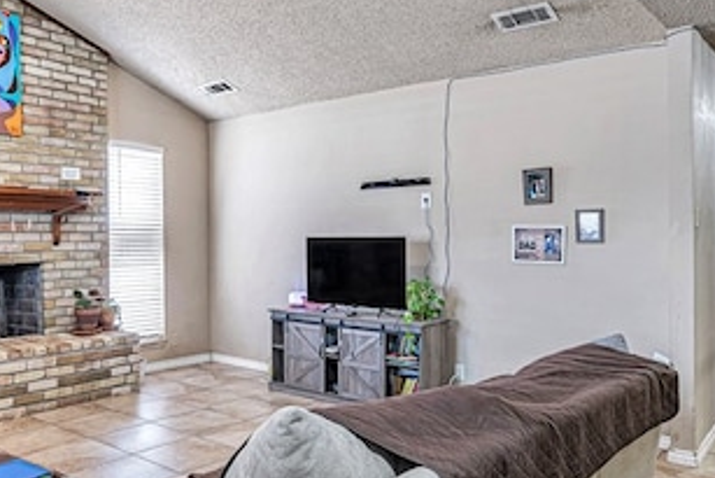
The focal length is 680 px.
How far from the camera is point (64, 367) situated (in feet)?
16.1

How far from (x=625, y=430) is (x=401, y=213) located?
330 centimetres

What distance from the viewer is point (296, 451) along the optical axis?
1.42 metres

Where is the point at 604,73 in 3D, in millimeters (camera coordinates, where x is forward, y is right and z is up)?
(4504, 1576, 1068)

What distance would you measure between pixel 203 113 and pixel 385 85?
2.05 meters

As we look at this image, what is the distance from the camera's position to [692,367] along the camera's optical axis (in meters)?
3.93

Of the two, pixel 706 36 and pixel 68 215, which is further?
pixel 68 215

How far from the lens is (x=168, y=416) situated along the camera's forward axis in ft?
15.4

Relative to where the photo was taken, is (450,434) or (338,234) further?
(338,234)

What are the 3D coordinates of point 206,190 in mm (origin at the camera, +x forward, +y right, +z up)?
(6805, -1570, 498)

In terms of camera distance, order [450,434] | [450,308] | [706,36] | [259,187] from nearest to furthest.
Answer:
[450,434] < [706,36] < [450,308] < [259,187]

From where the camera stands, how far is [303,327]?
5430 millimetres

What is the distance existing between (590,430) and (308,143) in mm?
4318

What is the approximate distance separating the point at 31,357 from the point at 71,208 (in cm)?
128

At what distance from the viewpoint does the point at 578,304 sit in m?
4.62

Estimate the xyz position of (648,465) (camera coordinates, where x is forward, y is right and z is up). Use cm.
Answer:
(283, 117, -92)

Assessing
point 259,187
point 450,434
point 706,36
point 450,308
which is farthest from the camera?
point 259,187

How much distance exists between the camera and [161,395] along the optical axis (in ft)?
17.3

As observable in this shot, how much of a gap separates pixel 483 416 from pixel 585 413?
1.38 ft

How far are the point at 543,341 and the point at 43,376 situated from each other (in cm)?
359

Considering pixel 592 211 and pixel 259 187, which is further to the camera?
pixel 259 187

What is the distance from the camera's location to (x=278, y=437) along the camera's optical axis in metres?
1.43

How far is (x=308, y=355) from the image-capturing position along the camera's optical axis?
5398mm
